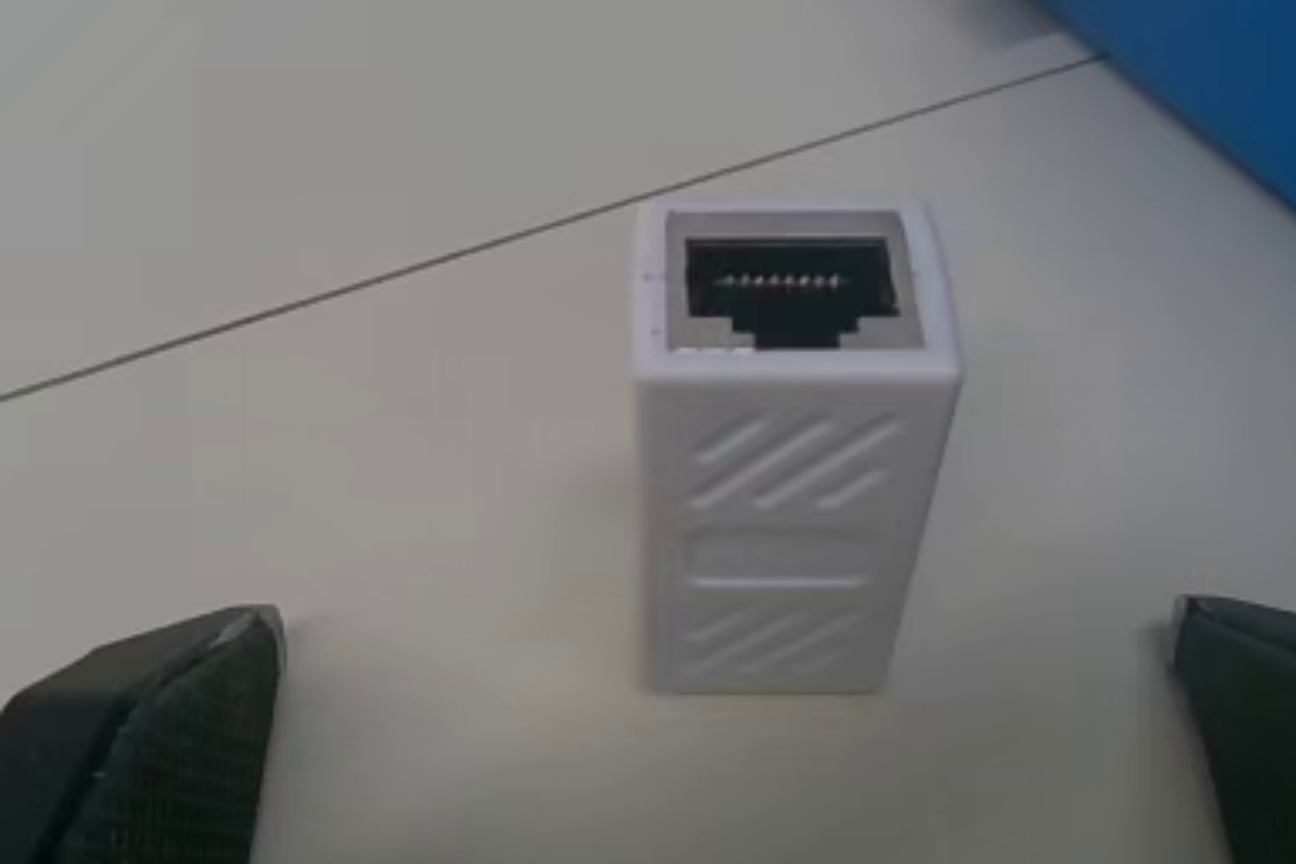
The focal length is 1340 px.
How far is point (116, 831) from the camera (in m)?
0.068
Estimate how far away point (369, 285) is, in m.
0.139
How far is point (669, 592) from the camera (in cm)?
9.5
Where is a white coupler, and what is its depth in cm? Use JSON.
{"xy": [784, 440], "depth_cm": 8.7}
